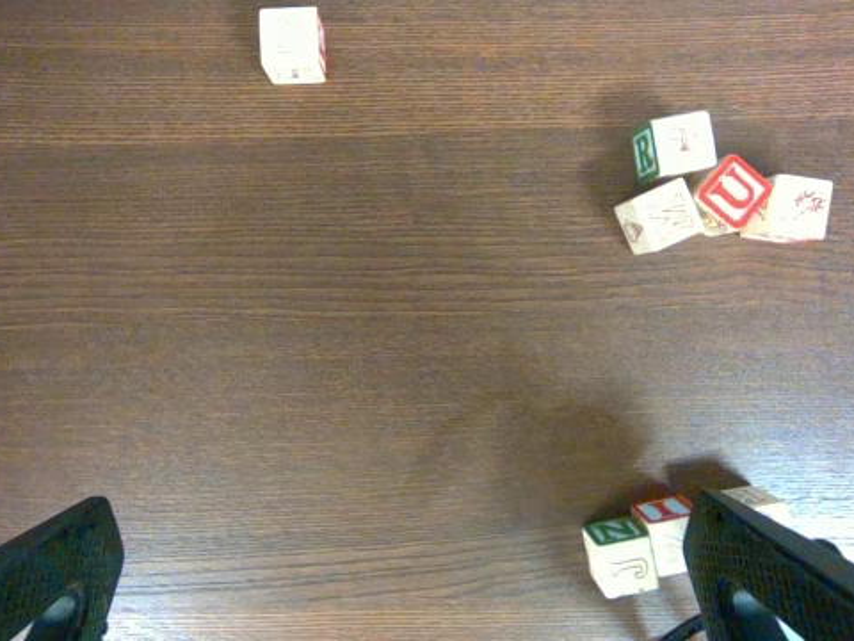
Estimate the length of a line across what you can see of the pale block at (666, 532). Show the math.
Physical size ≈ 3.9 cm
Opposite edges: (660, 501), (675, 574)
Size in the image = √((675 − 660)² + (574 − 501)²) = 75 px
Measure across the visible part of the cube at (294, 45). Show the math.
Physical size ≈ 3.4 cm
Opposite edges: (260, 45), (324, 45)
Size in the image = 324 − 260 = 64 px
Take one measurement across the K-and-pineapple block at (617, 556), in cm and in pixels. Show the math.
Physical size ≈ 3.3 cm
Opposite edges: (590, 562), (649, 551)
Size in the image = √((649 − 590)² + (562 − 551)²) = 60 px
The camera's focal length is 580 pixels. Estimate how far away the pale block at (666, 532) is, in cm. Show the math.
Distance from the camera = focal length × physical size / size in the image = 580 × 3.9 / 75 = 30.2 cm
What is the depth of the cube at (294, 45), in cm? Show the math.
Distance from the camera = focal length × physical size / size in the image = 580 × 3.4 / 64 = 30.8 cm
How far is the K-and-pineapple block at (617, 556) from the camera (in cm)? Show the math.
Distance from the camera = focal length × physical size / size in the image = 580 × 3.3 / 60 = 31.9 cm
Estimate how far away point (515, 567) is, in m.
0.343
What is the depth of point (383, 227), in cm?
33.6
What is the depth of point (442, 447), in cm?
34.0
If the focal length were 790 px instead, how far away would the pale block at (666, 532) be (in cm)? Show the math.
Distance from the camera = focal length × physical size / size in the image = 790 × 3.9 / 75 = 41.1 cm
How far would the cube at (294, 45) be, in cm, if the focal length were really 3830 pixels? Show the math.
Distance from the camera = focal length × physical size / size in the image = 3830 × 3.4 / 64 = 203.5 cm
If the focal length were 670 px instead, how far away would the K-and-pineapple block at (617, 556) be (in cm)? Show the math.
Distance from the camera = focal length × physical size / size in the image = 670 × 3.3 / 60 = 36.9 cm
